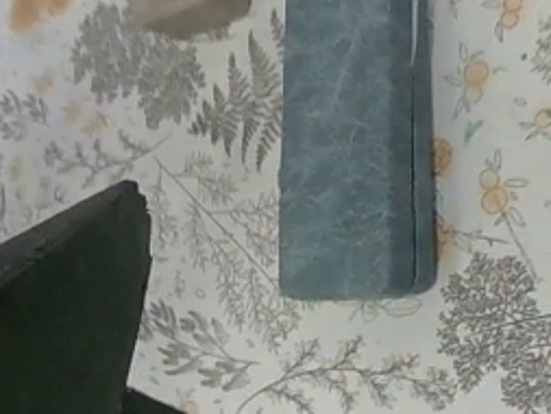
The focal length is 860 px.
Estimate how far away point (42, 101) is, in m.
0.60
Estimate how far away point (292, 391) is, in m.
0.42
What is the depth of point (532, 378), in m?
0.35
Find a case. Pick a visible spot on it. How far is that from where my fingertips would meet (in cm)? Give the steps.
Where the fingertips would meet: at (386, 207), depth: about 14.9 cm
Case: at (356, 127), depth: about 38.7 cm
Ahead = object depth - fingertip depth = 38.7 - 14.9 = 23.8 cm
Right of the fingertips: about -1.6 cm
Down from the fingertips: about -0.5 cm
Distance = sqrt(ahead^2 + right^2 + down^2) = sqrt(23.8^2 + (-1.6)^2 + (-0.5)^2) = 23.9 cm
